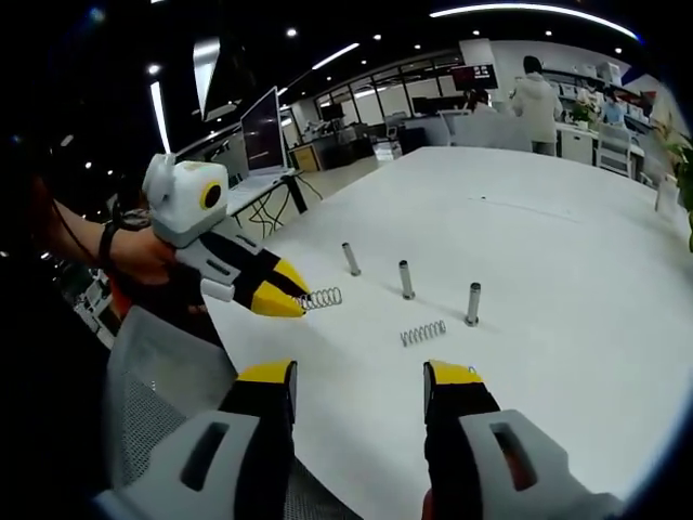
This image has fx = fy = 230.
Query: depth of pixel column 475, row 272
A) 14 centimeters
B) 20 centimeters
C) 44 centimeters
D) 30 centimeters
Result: D
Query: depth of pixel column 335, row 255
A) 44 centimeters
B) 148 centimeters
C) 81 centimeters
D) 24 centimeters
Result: A
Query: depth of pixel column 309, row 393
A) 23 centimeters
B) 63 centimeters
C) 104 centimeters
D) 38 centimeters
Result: A
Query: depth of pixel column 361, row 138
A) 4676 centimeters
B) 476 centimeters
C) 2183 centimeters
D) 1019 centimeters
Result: B
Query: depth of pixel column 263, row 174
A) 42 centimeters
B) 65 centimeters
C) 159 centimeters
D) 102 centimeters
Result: B
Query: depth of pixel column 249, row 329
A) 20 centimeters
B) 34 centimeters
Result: B
